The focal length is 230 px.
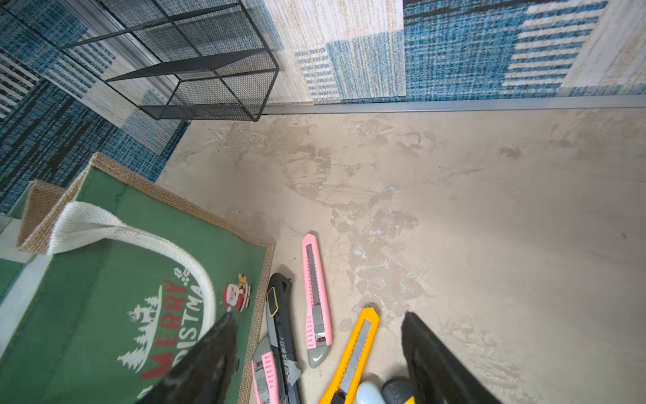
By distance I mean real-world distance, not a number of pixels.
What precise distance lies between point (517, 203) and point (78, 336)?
442 mm

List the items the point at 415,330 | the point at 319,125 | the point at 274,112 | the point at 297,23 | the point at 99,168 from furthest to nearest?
the point at 274,112
the point at 319,125
the point at 297,23
the point at 99,168
the point at 415,330

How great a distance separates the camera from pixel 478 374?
0.230 m

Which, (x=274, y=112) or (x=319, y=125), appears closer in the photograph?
(x=319, y=125)

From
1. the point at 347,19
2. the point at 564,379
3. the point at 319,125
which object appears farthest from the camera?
the point at 319,125

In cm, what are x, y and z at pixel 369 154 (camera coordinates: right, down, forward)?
(8.7, -7.3, 38.9)

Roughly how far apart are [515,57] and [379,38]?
0.191 metres

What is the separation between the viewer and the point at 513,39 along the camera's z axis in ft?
0.985

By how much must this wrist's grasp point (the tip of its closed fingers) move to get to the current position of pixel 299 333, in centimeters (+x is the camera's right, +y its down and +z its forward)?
(-2.7, 12.0, 21.4)

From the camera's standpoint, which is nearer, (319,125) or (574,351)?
(574,351)

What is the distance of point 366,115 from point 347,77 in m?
0.079

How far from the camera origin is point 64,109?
1.620ft

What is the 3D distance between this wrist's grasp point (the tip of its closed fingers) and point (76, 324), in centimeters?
18.8

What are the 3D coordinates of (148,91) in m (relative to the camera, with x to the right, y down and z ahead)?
(-0.472, -0.281, 0.627)

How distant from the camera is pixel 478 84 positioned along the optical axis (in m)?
0.364

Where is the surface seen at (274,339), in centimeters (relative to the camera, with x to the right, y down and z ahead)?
(-5.9, 17.2, 30.1)

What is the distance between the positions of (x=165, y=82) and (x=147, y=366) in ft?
2.163

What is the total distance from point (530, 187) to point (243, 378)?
1.435ft

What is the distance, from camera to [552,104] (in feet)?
1.070

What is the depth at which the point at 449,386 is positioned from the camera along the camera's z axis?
0.208 feet

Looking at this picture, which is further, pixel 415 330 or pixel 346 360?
pixel 346 360

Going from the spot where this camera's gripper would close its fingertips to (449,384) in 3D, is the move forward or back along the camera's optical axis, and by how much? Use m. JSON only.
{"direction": "back", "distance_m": 0.032}

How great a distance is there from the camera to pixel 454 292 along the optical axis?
0.871 feet

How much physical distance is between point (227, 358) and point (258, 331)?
0.895 feet

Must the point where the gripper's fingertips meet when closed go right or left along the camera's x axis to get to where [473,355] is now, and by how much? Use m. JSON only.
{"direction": "right", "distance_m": 0.161}

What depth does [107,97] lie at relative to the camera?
553 millimetres

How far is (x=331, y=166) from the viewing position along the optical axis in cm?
40.9
